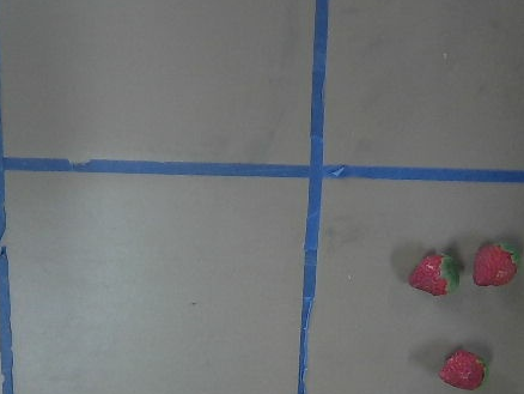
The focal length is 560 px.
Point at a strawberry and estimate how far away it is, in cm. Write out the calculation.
Location: (465, 371)
Opposite edges: (447, 361), (483, 380)
Span in the image = √((483 - 447)² + (380 - 361)²) = 41 px
Physical span ≈ 3.0 cm
Distance from the camera = focal length · physical span / span in the image = 560 · 3.0 / 41 = 41.0 cm
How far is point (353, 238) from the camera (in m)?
0.44
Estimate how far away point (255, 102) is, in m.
0.41
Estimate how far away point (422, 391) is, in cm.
46.2
